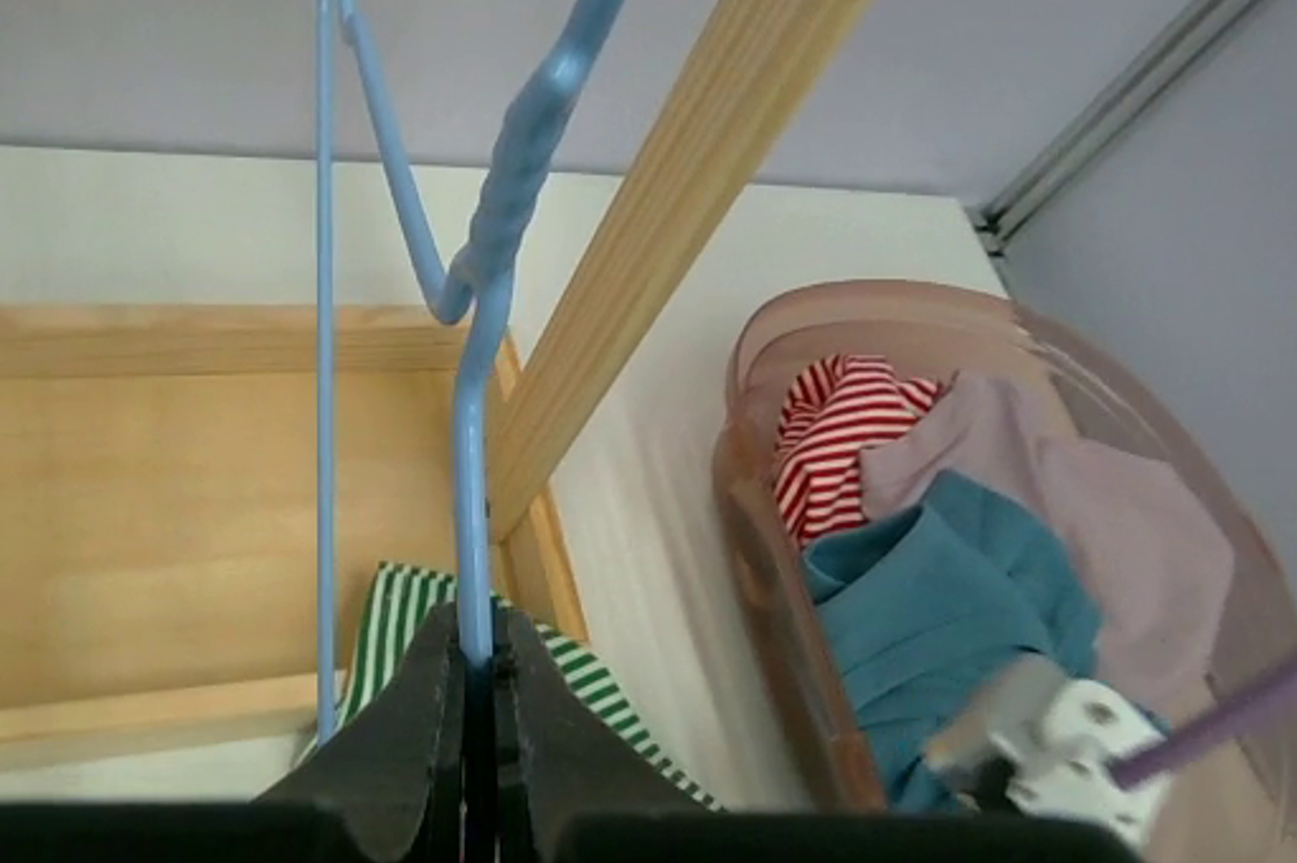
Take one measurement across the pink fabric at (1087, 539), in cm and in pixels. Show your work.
Actual span: about 22.0 cm
Opposite edges: (920, 422), (1217, 630)
Apparent span = sqrt((1217 - 920)^2 + (630 - 422)^2) = 363 px
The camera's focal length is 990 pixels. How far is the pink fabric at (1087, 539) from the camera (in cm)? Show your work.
Depth = focal length * actual span / apparent span = 990 * 22.0 / 363 = 60.0 cm
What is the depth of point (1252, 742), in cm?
59.4
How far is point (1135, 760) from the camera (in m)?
0.224
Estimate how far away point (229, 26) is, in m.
0.595
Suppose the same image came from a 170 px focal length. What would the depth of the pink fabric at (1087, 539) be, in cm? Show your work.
Depth = focal length * actual span / apparent span = 170 * 22.0 / 363 = 10.3 cm
